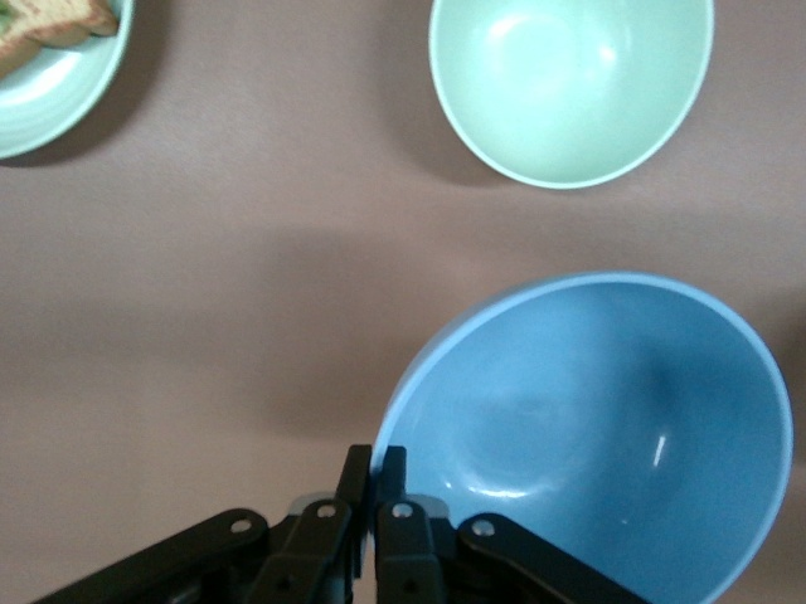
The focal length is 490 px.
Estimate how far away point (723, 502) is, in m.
0.158
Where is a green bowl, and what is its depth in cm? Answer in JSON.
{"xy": [563, 93], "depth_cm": 27.9}
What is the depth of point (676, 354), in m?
0.164
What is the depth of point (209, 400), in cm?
32.4
